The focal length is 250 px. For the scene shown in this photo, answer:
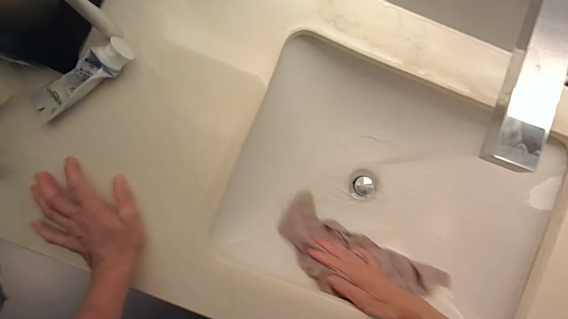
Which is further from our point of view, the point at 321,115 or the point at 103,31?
the point at 321,115

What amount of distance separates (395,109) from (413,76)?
11.0cm

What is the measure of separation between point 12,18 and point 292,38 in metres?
0.361

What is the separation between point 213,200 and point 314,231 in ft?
0.615

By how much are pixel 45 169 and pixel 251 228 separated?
364 millimetres

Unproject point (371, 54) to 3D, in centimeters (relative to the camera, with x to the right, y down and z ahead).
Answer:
(12.5, -14.9, 35.0)

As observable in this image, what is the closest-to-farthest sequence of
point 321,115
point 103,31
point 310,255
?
point 103,31
point 310,255
point 321,115

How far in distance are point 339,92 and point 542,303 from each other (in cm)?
43.7

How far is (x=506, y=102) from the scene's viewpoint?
194 millimetres

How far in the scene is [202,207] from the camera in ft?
1.123

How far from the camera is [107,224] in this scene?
0.298 meters

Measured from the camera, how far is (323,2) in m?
0.345

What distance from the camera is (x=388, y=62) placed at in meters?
0.352

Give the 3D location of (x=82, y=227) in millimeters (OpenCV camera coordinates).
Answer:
(-240, 80, 292)

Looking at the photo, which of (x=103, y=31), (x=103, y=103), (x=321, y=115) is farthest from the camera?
(x=321, y=115)

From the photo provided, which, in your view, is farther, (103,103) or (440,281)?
(440,281)

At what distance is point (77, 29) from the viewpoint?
1.312ft

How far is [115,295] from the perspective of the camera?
0.279m

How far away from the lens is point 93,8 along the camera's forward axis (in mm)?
279

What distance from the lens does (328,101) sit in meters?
0.440

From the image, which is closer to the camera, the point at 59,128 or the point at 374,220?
the point at 59,128

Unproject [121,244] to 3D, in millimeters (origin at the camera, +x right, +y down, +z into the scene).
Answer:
(-201, 106, 305)

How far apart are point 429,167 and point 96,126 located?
559mm
